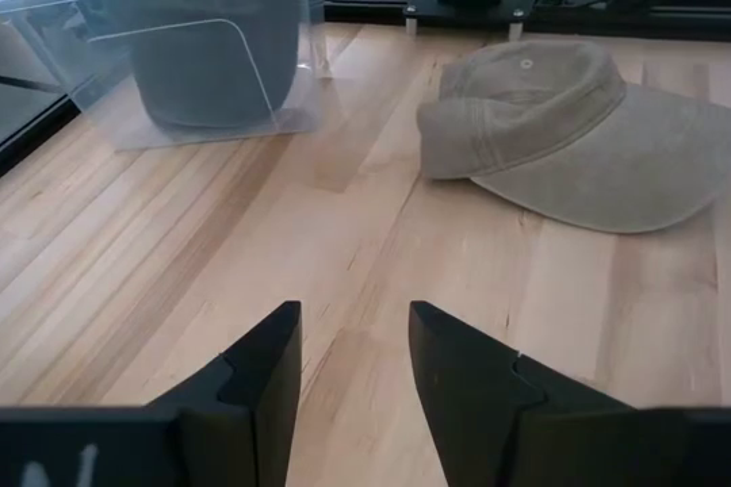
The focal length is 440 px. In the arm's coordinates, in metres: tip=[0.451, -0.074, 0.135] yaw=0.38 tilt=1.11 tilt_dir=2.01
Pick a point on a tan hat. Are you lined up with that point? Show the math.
Tan hat: at (558, 122)
Going straight down, the gripper lands at: (374, 483)
Offset right in the image ≈ 0.146 m
Offset up in the image ≈ 0.207 m
Image right, in the arm's axes = (cos(yaw), sin(yaw)) = (cos(0.38), sin(0.38)) = (0.929, 0.371)
Image up, in the arm's axes = (-sin(yaw), cos(yaw)) = (-0.371, 0.929)
Move = offset right * image right + offset up * image up = 0.146 * (0.929, 0.371) + 0.207 * (-0.371, 0.929) = (0.059, 0.246) m
Target = tip + move = (0.451, -0.074) + (0.059, 0.246) = (0.510, 0.172) m
Length of the move = sqrt(0.059^2 + 0.246^2) = 0.253 m
Lined up (within 0.02 m)? 0.253 >= 0.02, so no
